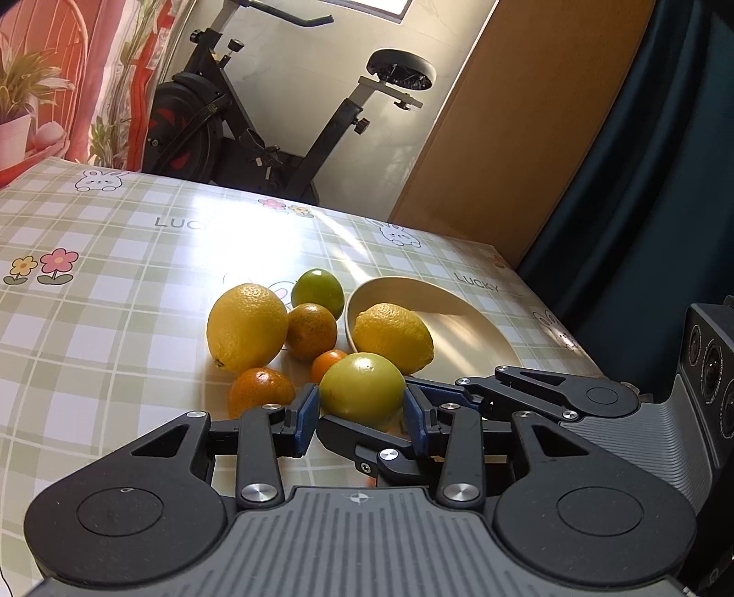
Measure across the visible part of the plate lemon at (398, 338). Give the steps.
Real span: about 6.6 cm
Opposite edges: (357, 316), (433, 356)
Span in the image = sqrt((433 - 357)^2 + (356 - 316)^2) = 86 px
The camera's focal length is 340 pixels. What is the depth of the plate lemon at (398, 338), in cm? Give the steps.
Depth = focal length * real span / span in the image = 340 * 6.6 / 86 = 26.1 cm
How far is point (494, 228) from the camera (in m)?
0.689
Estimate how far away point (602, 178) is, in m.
0.541
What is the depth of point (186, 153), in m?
0.994
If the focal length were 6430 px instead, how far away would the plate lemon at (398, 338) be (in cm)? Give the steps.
Depth = focal length * real span / span in the image = 6430 * 6.6 / 86 = 493.5 cm
